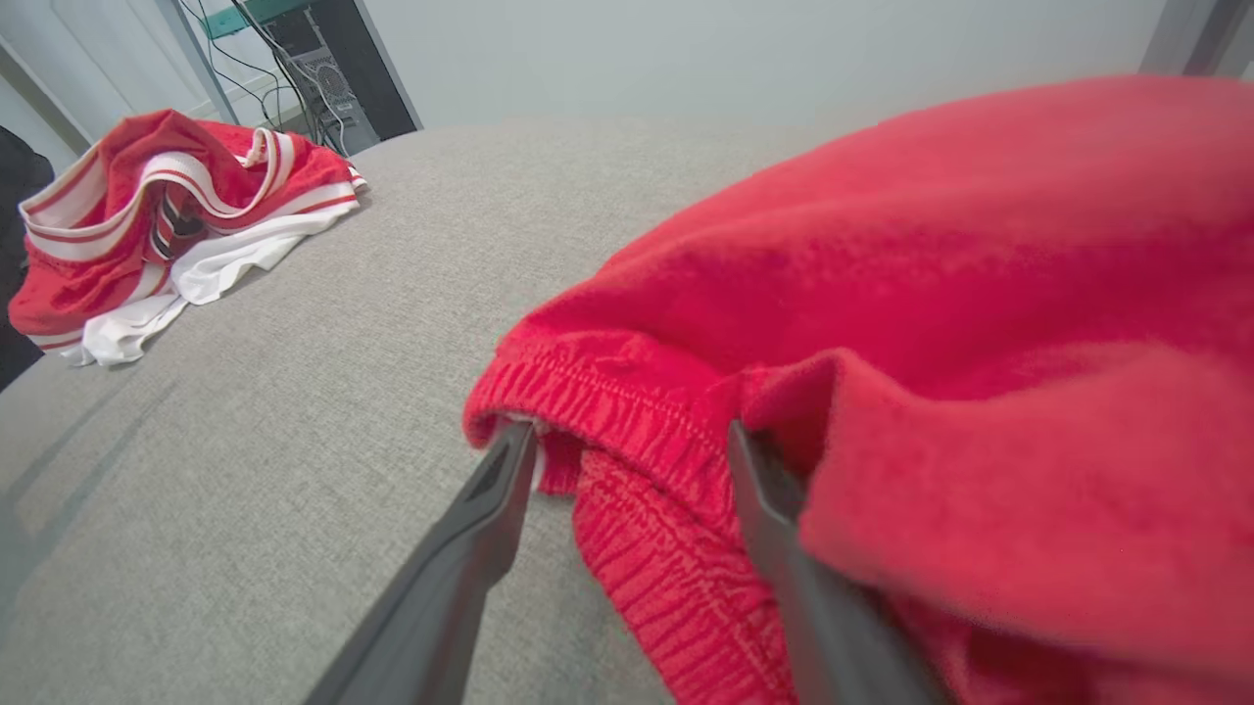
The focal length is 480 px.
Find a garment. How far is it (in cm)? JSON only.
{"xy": [184, 204], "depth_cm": 26.4}
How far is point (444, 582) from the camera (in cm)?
6.9
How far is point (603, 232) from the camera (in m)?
0.21
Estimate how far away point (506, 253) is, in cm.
22.0
